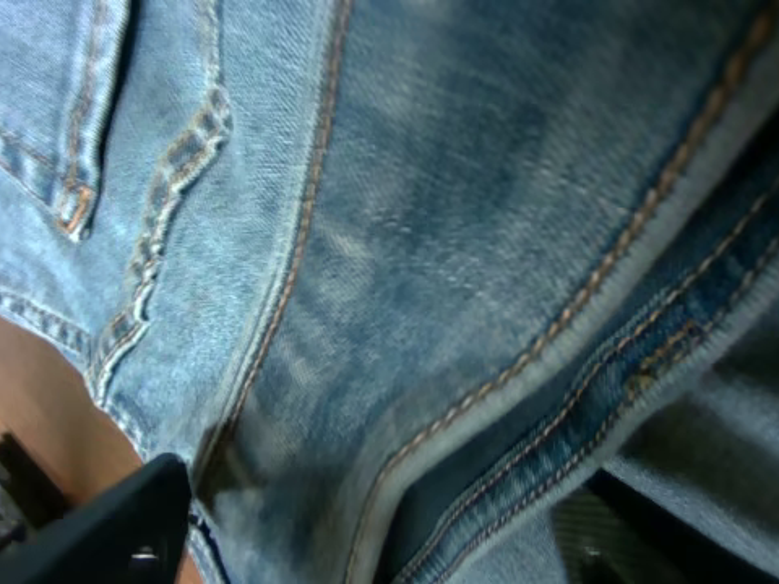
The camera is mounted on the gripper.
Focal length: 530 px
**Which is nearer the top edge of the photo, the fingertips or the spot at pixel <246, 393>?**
the spot at pixel <246, 393>

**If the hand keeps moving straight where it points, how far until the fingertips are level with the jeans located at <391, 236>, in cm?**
1.0 centimeters

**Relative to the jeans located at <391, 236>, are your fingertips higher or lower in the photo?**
lower

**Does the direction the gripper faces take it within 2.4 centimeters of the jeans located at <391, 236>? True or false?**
false

